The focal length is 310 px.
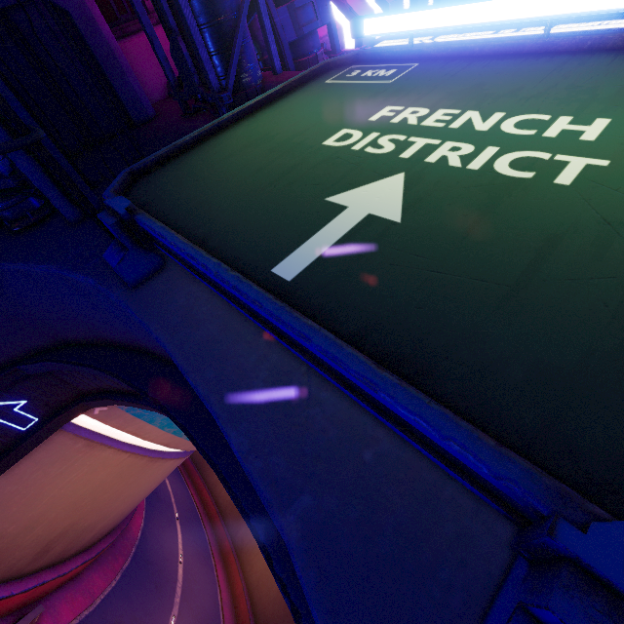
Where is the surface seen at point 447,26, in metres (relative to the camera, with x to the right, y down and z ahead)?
(2.14, -4.52, 4.95)

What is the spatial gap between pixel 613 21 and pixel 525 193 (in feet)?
34.2

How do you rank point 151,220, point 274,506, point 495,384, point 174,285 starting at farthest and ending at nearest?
1. point 174,285
2. point 151,220
3. point 274,506
4. point 495,384

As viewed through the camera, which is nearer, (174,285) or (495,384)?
(495,384)

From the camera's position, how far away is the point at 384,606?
1.66m

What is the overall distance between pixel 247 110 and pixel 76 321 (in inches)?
220

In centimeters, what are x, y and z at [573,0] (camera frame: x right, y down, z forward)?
(323, -384, 385)

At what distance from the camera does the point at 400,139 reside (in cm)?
365

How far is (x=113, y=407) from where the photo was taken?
34.8ft

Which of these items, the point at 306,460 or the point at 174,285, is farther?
the point at 174,285

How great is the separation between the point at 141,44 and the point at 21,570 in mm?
21611

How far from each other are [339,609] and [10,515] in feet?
48.0

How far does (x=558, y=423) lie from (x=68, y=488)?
16.0m

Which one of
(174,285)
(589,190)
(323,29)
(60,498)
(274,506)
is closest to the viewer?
(274,506)

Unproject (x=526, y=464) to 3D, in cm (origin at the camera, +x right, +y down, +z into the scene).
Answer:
(86, 61, 125)

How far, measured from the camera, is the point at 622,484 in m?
1.26

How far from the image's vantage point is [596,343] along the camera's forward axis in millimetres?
1639

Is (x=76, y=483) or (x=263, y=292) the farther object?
(x=76, y=483)

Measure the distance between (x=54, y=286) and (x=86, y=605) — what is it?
65.4 ft

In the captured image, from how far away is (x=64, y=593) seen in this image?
51.2 ft

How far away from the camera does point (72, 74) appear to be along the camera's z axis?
28.2ft

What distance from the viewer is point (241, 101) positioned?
8.15 metres

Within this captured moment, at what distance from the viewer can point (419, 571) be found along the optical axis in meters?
1.72
